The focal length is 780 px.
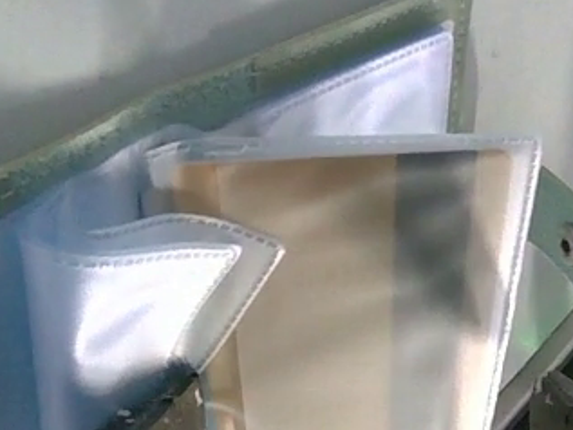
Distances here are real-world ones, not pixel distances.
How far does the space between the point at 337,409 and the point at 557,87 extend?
118 mm

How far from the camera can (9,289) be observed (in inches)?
4.41

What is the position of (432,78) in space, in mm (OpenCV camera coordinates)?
(30, -27, 157)

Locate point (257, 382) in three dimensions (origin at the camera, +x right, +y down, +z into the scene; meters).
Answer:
(-0.005, 0.032, 0.146)

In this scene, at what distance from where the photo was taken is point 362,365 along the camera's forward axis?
146mm

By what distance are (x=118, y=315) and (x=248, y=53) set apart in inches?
1.88

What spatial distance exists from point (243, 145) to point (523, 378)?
20.8 centimetres

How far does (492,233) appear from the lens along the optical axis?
0.436 feet

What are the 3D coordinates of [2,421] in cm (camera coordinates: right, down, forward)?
(-4.2, 3.1, 11.8)

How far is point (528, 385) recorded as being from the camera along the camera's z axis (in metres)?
0.296

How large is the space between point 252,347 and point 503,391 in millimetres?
175

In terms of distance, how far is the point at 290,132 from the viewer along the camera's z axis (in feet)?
0.449

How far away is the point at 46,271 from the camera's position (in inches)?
4.38

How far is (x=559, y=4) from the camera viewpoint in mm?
198

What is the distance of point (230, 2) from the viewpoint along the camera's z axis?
0.126 metres

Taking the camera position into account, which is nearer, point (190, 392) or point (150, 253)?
point (150, 253)

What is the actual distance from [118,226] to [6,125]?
21 millimetres

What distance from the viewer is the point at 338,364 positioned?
0.146 metres

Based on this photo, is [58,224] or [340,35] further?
[340,35]
